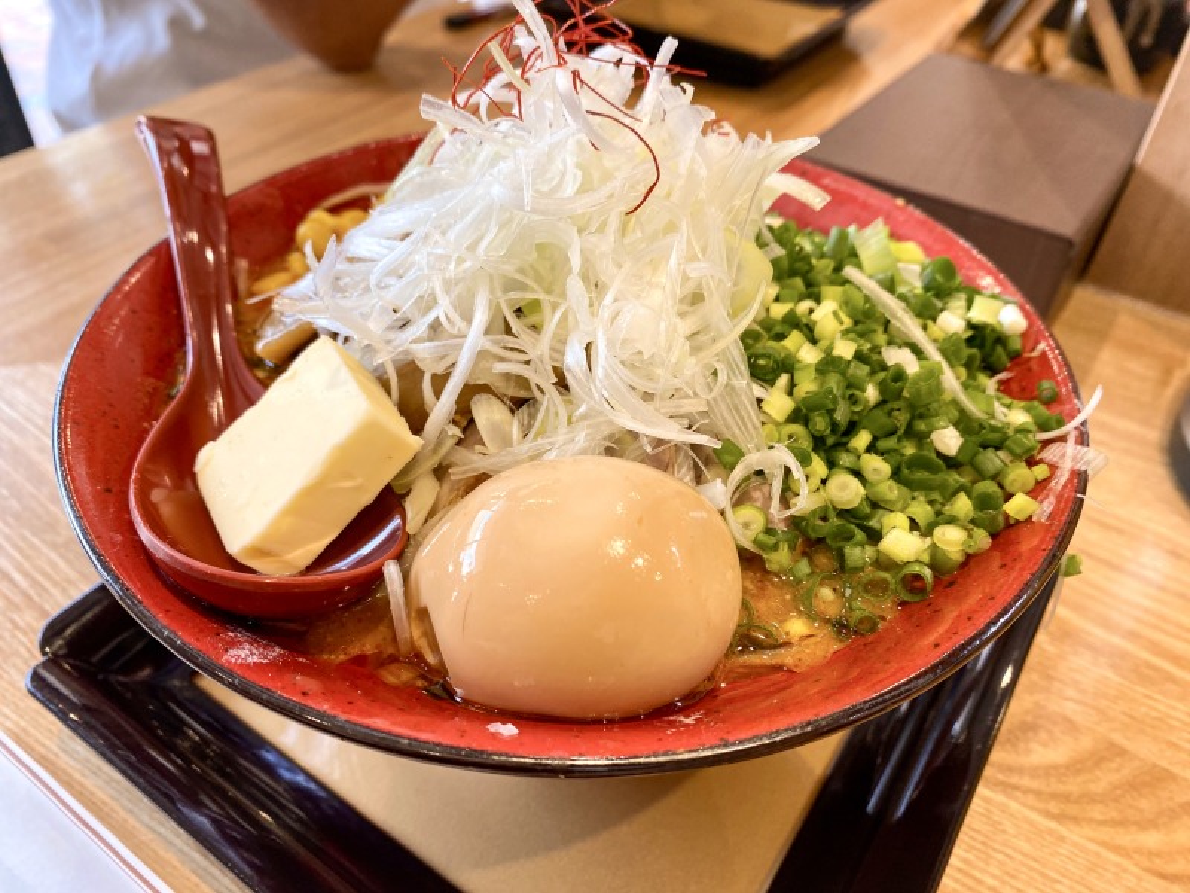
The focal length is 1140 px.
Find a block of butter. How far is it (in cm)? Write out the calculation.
Location: (302, 460)
Edges: (228, 549), (371, 377)
Size in the image = √((371 − 228)² + (549 − 377)²) = 224 px
Actual size ≈ 4.4 cm
Distance from the camera = focal length × actual size ÷ size in the image = 1140 × 4.4 ÷ 224 = 22.4 cm
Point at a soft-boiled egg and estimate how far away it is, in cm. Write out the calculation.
Location: (579, 588)
Edges: (409, 597), (740, 582)
Size in the image = √((740 − 409)² + (597 − 582)²) = 331 px
Actual size ≈ 6.0 cm
Distance from the camera = focal length × actual size ÷ size in the image = 1140 × 6.0 ÷ 331 = 20.7 cm
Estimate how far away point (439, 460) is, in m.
0.244
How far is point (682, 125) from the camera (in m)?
0.256
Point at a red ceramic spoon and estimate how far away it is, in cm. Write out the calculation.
Location: (223, 404)
Edges: (152, 118), (277, 618)
Size in the image = √((277 − 152)² + (618 − 118)²) = 515 px
Actual size ≈ 11.0 cm
Distance from the camera = focal length × actual size ÷ size in the image = 1140 × 11.0 ÷ 515 = 24.3 cm
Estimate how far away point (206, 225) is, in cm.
29.1
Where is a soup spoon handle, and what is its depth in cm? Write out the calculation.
Location: (200, 259)
Edges: (176, 122), (229, 420)
Size in the image = √((229 − 176)² + (420 − 122)²) = 303 px
Actual size ≈ 7.6 cm
Distance from the camera = focal length × actual size ÷ size in the image = 1140 × 7.6 ÷ 303 = 28.6 cm
